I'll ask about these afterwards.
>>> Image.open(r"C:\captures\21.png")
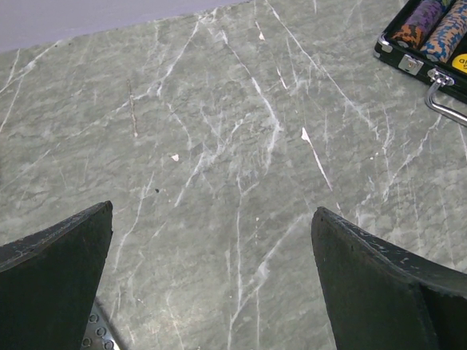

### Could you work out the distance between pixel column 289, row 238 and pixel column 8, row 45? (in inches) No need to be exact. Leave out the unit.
21

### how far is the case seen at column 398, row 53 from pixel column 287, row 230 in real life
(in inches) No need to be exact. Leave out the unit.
12

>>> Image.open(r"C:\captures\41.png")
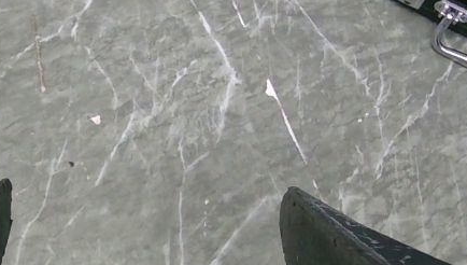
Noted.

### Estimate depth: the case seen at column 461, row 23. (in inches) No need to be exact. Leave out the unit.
21

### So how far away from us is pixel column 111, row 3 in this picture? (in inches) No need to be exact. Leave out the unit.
20

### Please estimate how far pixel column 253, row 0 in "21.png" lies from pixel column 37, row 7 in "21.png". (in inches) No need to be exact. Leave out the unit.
14

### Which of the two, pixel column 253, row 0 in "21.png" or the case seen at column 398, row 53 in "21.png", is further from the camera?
pixel column 253, row 0 in "21.png"

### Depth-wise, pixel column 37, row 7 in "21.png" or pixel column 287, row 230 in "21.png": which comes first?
pixel column 287, row 230 in "21.png"

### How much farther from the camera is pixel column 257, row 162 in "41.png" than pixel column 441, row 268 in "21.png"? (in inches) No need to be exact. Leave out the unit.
14

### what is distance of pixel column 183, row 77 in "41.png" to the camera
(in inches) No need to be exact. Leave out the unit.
19

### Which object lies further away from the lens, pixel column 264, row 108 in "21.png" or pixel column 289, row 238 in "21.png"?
pixel column 264, row 108 in "21.png"

